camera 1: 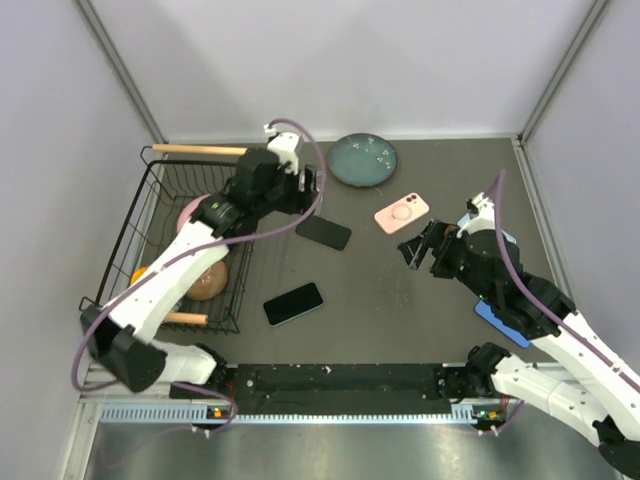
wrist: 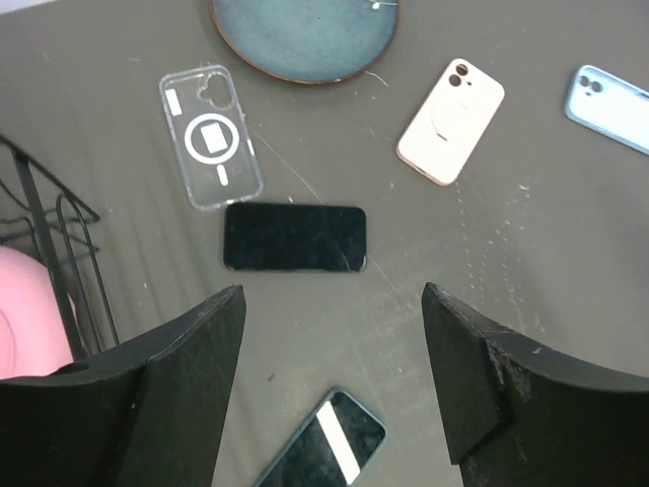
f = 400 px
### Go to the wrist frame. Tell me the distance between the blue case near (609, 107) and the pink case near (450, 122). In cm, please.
22.4

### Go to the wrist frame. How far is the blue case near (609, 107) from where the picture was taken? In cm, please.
49.9

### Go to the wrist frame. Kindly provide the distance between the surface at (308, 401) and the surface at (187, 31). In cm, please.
41.9

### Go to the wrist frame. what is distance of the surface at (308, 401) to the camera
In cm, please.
39.1

